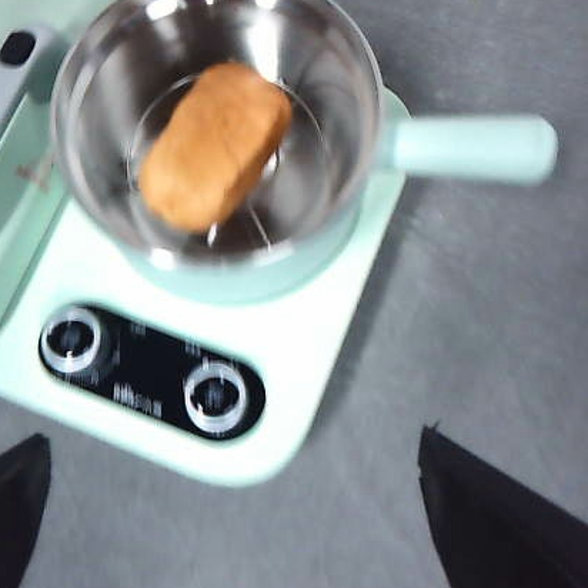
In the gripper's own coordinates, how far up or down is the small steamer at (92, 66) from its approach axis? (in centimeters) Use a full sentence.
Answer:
The up/down move of the end effector in its own frame that lines it up with the small steamer at (92, 66) is 6.4cm up.
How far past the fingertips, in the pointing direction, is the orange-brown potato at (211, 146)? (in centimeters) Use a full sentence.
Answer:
Looking down the gripper's axis, the fingertips are behind the orange-brown potato at (211, 146) by 19.9cm.
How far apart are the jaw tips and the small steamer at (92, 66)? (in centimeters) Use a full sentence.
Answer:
The gap between the jaw tips and the small steamer at (92, 66) is about 23.7cm.
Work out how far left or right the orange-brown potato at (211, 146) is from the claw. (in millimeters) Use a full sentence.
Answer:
The lateral move that lines the hand up with the orange-brown potato at (211, 146) is 11mm left.
